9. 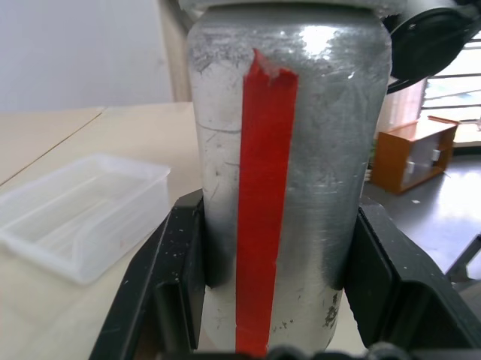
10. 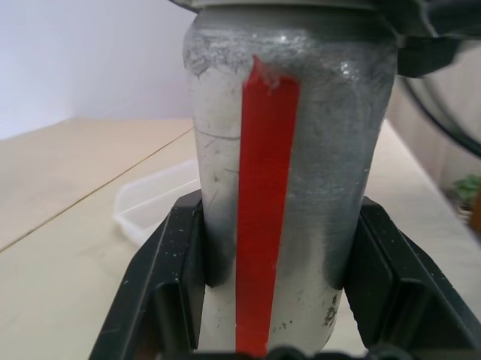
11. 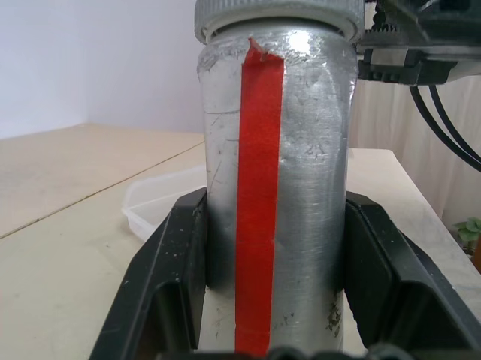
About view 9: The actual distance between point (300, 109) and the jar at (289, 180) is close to 1.4 centimeters.
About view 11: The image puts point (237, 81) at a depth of 6.8 centimeters.
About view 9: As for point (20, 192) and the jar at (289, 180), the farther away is point (20, 192).
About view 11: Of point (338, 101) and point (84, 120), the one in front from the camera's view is point (338, 101).
